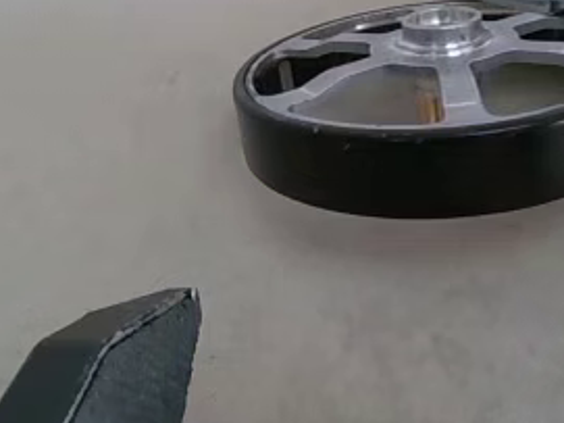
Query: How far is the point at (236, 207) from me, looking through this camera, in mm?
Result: approximately 173 millimeters
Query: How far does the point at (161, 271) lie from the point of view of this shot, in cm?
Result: approximately 16.0 centimeters
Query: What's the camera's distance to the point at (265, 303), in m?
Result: approximately 0.152 meters
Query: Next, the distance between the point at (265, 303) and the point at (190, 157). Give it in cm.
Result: approximately 4.7 centimeters
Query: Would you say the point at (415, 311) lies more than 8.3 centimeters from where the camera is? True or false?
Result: true
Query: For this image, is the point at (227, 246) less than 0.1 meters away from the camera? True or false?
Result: false
